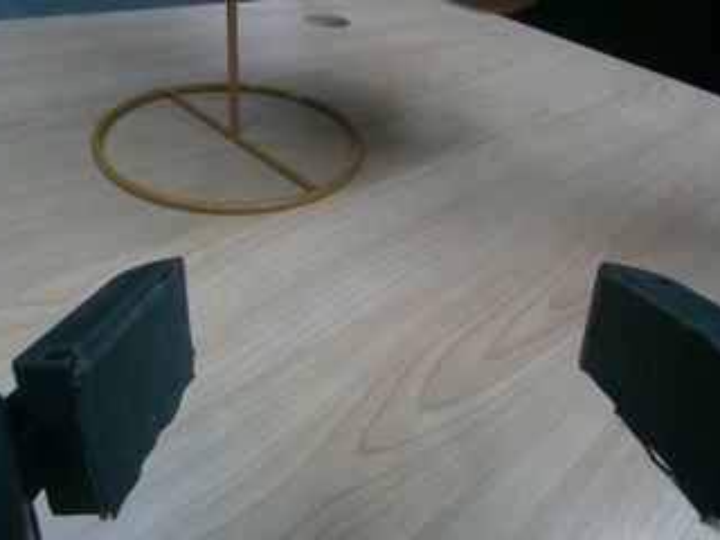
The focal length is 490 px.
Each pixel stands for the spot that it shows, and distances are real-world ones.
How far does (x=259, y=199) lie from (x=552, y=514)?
18.8cm

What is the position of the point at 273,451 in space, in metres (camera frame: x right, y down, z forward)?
(-0.027, 0.057, 0.152)

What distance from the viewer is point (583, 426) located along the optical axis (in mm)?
175

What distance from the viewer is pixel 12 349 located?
0.538ft

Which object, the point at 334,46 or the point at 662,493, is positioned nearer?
the point at 662,493

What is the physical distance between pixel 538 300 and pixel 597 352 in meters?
0.135

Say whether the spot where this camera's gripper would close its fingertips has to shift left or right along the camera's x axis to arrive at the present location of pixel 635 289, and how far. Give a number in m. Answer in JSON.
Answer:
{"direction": "right", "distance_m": 0.041}

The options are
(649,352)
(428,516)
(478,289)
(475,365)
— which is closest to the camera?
(649,352)

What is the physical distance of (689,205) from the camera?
0.317 meters

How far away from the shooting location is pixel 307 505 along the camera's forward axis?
5.56 inches

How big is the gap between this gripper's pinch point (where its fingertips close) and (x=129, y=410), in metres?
0.060

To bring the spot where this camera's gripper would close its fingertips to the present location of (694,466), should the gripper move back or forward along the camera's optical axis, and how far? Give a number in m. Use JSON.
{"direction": "back", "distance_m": 0.040}

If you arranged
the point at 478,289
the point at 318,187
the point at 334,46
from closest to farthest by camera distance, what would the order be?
the point at 478,289, the point at 318,187, the point at 334,46

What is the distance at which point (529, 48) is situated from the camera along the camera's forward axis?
1.781 ft

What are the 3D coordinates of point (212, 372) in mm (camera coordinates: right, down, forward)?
(-52, 36, 170)

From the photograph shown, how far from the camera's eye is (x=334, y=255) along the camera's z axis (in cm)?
22.9

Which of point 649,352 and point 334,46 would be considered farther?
point 334,46

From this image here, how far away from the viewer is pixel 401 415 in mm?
169

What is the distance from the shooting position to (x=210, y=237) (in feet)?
0.739

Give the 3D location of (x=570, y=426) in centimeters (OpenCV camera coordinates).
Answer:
(7.4, 5.5, 17.4)

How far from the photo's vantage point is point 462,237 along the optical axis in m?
0.254

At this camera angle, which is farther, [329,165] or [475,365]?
[329,165]

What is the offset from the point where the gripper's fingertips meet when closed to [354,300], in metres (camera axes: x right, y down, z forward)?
(-0.008, 0.006, 0.094)

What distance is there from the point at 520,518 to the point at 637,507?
40 millimetres

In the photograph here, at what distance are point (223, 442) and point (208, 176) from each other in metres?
0.158

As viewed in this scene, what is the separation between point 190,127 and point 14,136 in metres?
0.097

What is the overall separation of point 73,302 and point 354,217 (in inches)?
5.34
